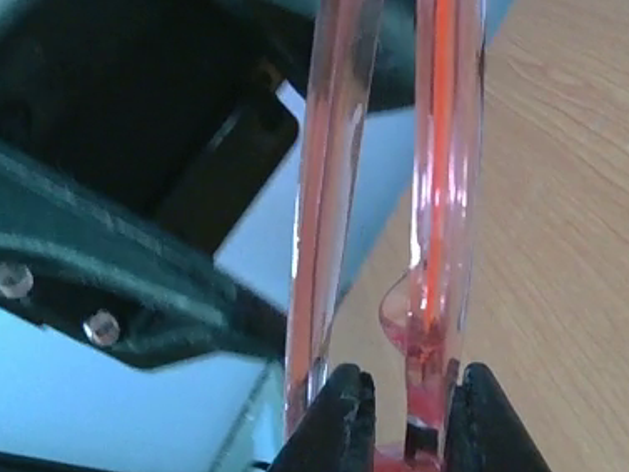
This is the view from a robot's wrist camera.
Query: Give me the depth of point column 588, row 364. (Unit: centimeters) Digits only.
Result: 29.9
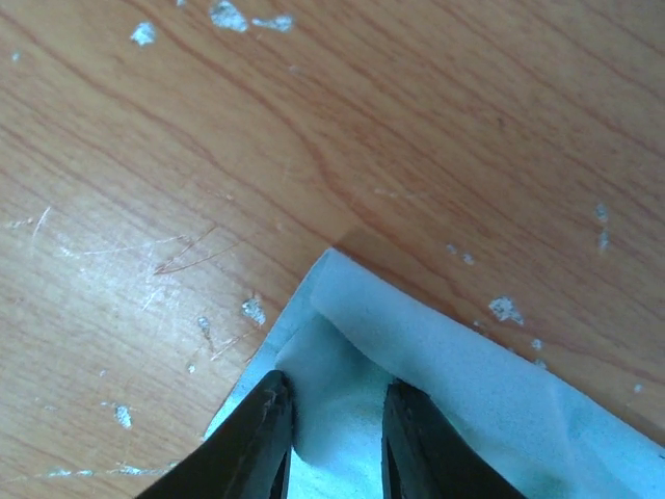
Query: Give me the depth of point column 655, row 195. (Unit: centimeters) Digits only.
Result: 8.1
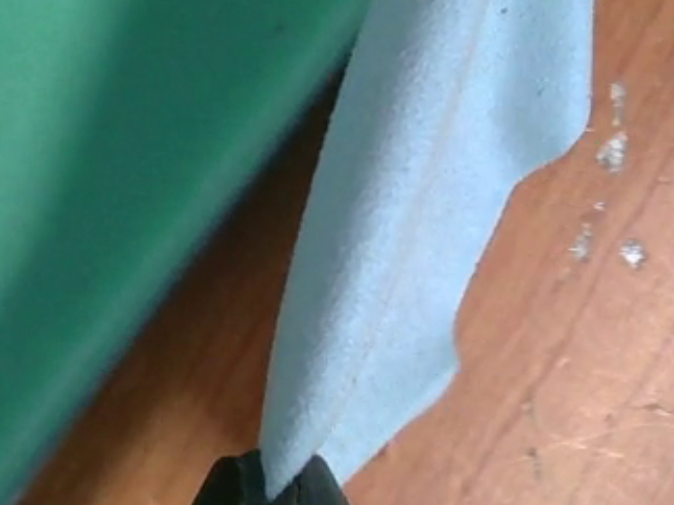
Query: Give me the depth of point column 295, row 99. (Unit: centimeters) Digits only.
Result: 12.1
